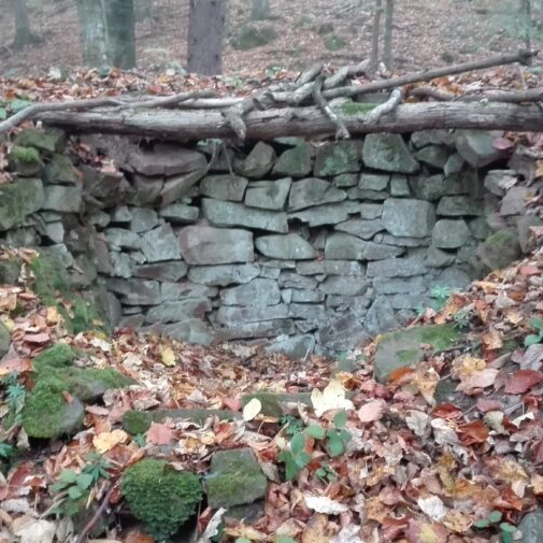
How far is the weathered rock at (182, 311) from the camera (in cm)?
367.8
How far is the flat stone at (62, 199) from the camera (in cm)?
303.1
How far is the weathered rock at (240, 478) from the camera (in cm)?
193.0
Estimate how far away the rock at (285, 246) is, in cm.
348.1
